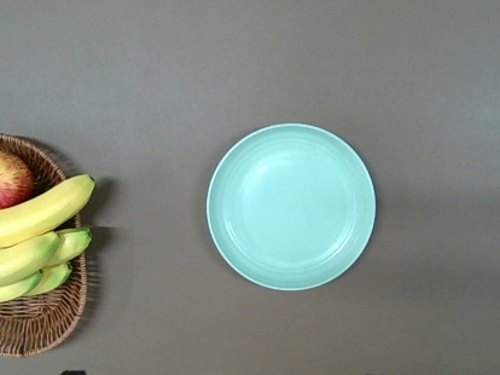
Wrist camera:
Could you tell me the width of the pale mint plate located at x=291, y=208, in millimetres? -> 201 mm.
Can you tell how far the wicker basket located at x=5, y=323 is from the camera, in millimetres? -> 606 mm.
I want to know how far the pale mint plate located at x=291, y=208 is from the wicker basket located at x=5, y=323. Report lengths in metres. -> 0.400 m.
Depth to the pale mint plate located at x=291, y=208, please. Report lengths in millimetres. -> 572 mm.
